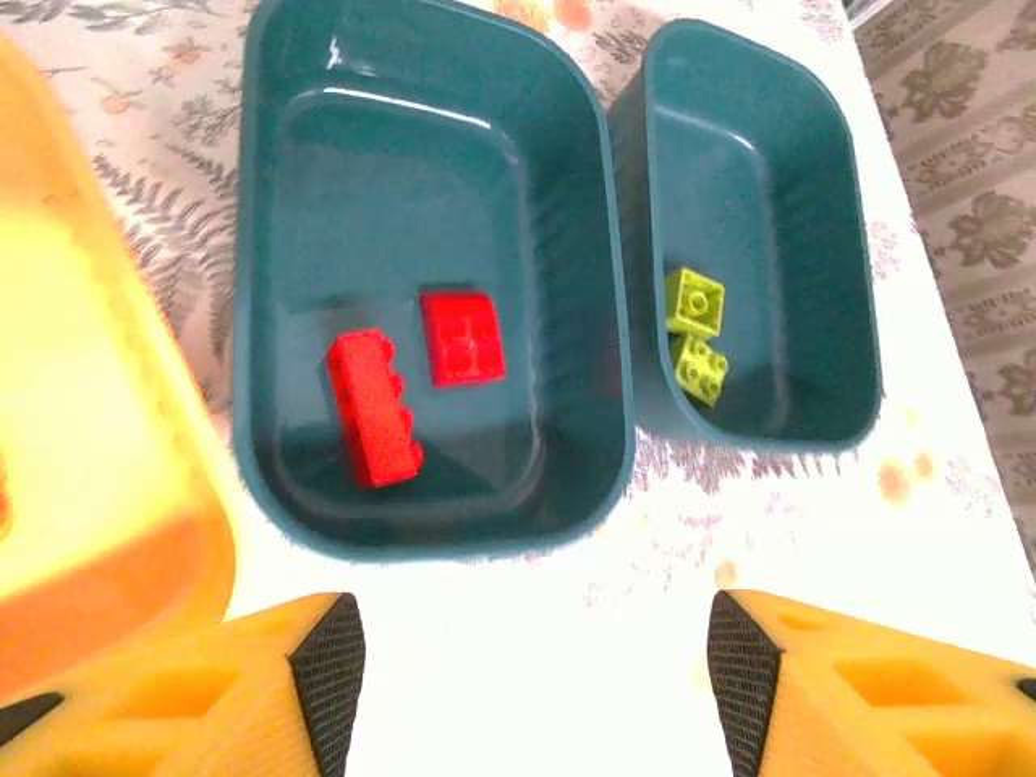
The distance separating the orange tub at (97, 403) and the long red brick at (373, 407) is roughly 107 mm.
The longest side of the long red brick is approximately 65 mm.
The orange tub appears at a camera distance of 247 mm.
